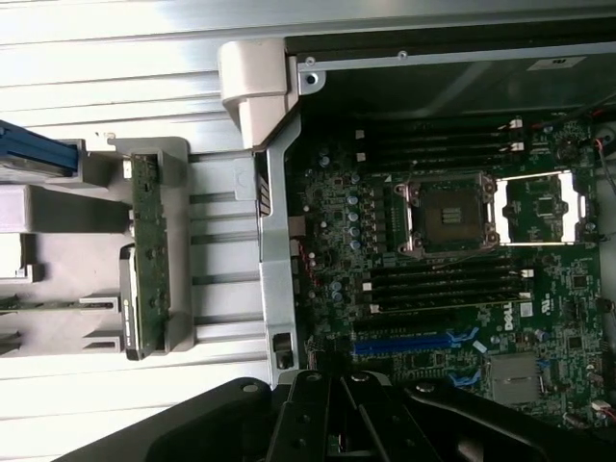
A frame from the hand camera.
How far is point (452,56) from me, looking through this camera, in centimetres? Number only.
20.2
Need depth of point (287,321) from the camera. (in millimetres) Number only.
204
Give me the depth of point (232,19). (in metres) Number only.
0.366
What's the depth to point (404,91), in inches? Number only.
10.6
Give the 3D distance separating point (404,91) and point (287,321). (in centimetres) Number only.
18.2
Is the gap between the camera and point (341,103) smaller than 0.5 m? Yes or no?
yes
